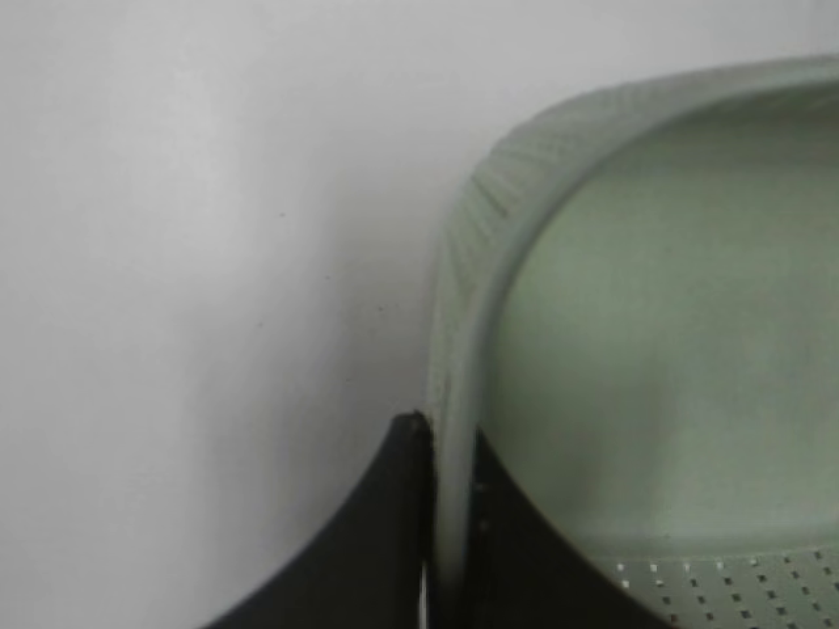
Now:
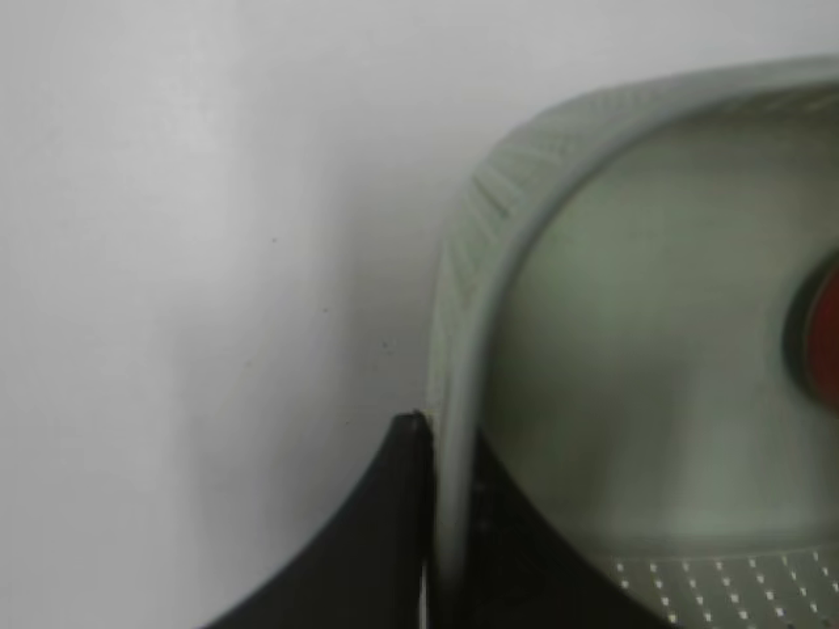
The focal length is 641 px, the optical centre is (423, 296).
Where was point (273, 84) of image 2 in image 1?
[279, 81]
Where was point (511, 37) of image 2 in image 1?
[483, 40]
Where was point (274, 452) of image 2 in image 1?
[282, 406]
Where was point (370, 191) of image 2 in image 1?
[363, 174]
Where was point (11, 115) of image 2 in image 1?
[54, 108]
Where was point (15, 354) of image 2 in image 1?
[54, 317]
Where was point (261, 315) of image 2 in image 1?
[270, 282]
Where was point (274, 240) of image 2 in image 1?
[281, 216]
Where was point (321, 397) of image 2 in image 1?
[323, 356]
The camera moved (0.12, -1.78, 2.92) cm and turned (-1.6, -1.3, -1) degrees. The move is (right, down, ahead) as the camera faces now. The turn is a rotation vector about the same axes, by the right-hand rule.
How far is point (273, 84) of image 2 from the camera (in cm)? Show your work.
Same point in image 1: (279, 81)
Lens distortion: small
With the camera's turn undone = (279, 81) rotated by (1.6, 1.3, 1) degrees = (297, 60)
Parallax in x = 297 - 273 = 24 px
Pixels from centre = 297 - 423 = -126 px
Depth = (focal length · move right - pixels from centre · move ahead) / parallax = (641 · 0.12 - (-126) · 2.92) / 24 = (76.92 - (-367.92)) / 24 = 444.84 / 24 = 18.5 cm
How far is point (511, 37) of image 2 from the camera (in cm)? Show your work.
Same point in image 1: (483, 40)
Lens distortion: small
With the camera's turn undone = (483, 40) rotated by (1.6, 1.3, 1) degrees = (503, 20)
Parallax in y = 20 - 37 = -17 px
Pixels from centre = 20 - 296 = -276 px
Depth = (focal length · move down - pixels from centre · move ahead) / parallax = (641 · (-1.78) - (-276) · 2.92) / (-17) = (-1140.98 - (-805.92)) / (-17) = -335.06 / (-17) = 19.7 cm
